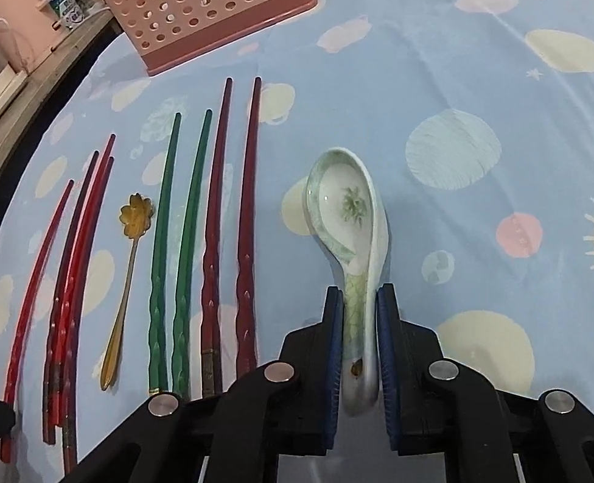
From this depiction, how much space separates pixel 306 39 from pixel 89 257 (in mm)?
225

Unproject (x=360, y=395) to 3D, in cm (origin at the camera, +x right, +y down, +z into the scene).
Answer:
(1.9, 5.2, 11.8)

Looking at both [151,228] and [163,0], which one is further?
[163,0]

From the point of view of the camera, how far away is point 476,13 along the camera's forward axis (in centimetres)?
20.9

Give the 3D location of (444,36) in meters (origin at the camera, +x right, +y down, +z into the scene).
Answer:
(0.093, -0.133, 0.206)

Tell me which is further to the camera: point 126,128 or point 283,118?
point 126,128

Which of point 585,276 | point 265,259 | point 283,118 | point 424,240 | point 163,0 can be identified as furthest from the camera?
point 163,0

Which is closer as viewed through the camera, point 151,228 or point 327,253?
point 327,253

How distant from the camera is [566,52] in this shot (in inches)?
6.37

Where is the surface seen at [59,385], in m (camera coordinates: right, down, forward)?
(-0.147, 0.088, 0.184)

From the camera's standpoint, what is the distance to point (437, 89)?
183 mm

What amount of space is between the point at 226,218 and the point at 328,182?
63 mm

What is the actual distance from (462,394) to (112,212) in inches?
9.67

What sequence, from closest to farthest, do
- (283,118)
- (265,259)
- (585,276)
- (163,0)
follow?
(585,276)
(265,259)
(283,118)
(163,0)

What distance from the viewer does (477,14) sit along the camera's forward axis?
0.208 meters

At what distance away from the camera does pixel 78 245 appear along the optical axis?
237mm

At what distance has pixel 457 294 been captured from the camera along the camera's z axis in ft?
0.429

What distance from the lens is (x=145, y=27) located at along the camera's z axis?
0.973ft

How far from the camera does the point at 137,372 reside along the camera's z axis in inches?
6.74

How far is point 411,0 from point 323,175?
7.71 inches

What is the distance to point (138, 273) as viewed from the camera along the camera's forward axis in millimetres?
205

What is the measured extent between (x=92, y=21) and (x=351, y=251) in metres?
0.703

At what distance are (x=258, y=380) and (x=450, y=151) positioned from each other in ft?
0.444
